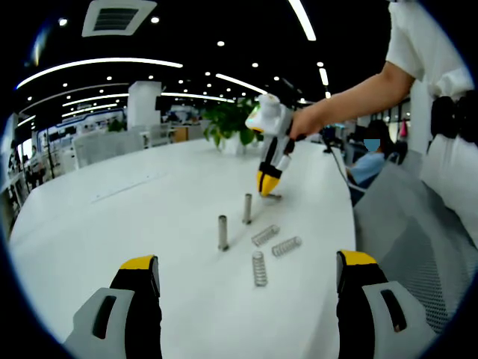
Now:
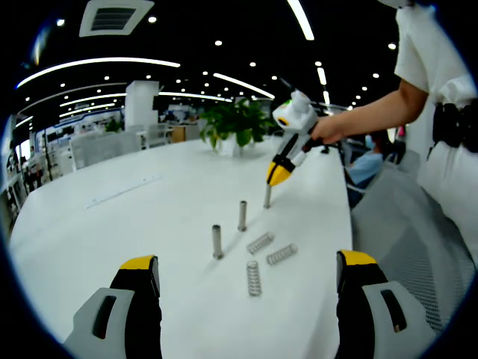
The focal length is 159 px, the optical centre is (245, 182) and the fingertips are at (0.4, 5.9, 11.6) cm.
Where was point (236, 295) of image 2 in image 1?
[241, 286]
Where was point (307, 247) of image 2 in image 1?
[311, 240]
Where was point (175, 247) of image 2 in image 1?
[179, 240]
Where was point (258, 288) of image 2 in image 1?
[264, 278]
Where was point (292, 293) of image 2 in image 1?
[297, 284]
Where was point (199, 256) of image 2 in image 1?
[204, 249]
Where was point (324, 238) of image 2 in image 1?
[327, 232]
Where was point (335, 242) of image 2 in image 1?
[338, 236]
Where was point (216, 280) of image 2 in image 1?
[221, 271]
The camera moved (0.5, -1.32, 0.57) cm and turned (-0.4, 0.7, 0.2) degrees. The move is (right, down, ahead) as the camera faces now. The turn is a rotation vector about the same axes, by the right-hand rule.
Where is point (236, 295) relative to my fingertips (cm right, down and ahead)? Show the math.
Match in image 1: (241, 286)
Lens distortion: too large to triangulate
Depth by eye ≈ 16.1 cm
Right of the camera ≈ -1.1 cm
Down from the camera ≈ 14.0 cm
Offset = (right, down, depth) - fingertips = (-1.1, 14.0, 16.1) - (0.4, 5.9, 11.6) = (-1.5, 8.1, 4.5) cm
Between the fingers? no
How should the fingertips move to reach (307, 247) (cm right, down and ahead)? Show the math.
Match in image 1: (311, 240)
Lens distortion: too large to triangulate
Depth by eye ≈ 24.4 cm
Right of the camera ≈ 10.8 cm
Down from the camera ≈ 11.2 cm
Offset = (right, down, depth) - fingertips = (10.8, 11.2, 24.4) - (0.4, 5.9, 11.6) = (10.4, 5.3, 12.8) cm
Between the fingers? no
